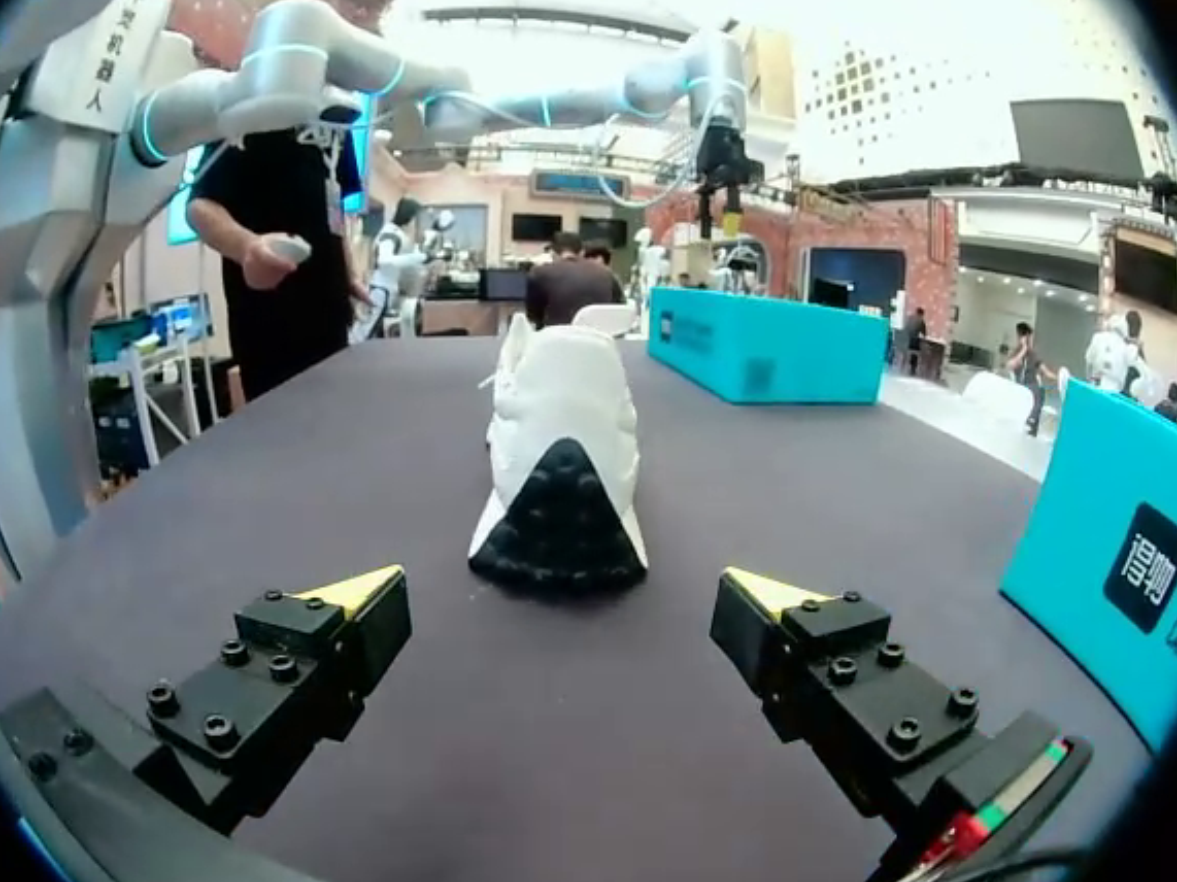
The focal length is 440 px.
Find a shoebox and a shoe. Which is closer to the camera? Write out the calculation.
Shoebox: pixel (755, 349), depth: about 51.8 cm
Shoe: pixel (559, 524), depth: about 18.3 cm
Comparison: 18.3 < 51.8
Answer: shoe
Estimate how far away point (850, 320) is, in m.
0.52
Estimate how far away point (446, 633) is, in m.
0.17
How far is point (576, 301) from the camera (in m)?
2.08
